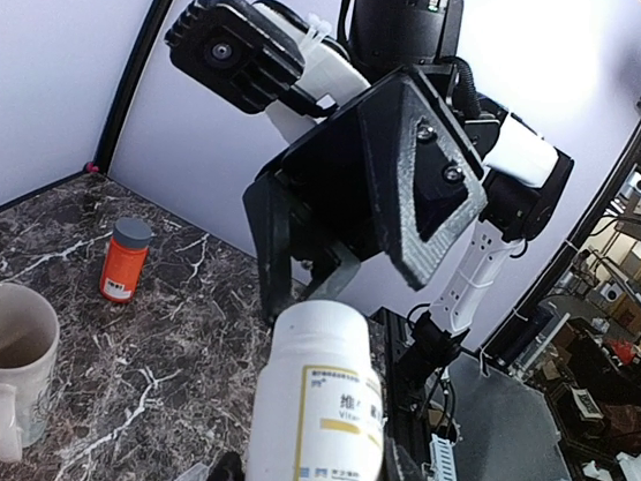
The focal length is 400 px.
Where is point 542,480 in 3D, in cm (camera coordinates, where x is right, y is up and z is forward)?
(44.1, -46.1, 59.1)

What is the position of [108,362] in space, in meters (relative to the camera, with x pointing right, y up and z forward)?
(-0.249, -0.142, 0.404)

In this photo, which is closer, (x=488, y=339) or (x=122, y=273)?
(x=122, y=273)

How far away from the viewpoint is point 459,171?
0.148 m

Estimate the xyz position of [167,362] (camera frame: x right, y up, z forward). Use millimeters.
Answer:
(-191, -152, 454)

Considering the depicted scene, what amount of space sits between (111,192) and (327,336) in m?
0.759

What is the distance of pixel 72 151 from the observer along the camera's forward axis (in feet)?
2.238

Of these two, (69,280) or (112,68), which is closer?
(69,280)

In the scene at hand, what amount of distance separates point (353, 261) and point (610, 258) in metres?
0.876

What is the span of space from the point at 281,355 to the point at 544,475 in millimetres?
814

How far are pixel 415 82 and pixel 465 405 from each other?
706 mm

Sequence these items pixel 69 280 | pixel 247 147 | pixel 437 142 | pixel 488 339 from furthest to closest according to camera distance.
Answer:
pixel 488 339 → pixel 247 147 → pixel 69 280 → pixel 437 142

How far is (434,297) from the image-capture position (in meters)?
0.872

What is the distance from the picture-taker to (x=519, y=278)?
2.715 feet

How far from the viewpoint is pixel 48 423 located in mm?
298

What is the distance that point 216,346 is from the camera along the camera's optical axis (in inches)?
20.68

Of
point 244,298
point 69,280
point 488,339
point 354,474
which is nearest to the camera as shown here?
point 354,474

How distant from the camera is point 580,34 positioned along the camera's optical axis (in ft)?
2.012

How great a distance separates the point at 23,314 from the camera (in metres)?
0.266

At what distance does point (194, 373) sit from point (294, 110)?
0.396 metres

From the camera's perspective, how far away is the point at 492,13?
0.630 m

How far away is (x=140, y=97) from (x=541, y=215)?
2.561 feet

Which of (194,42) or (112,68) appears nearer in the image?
(194,42)
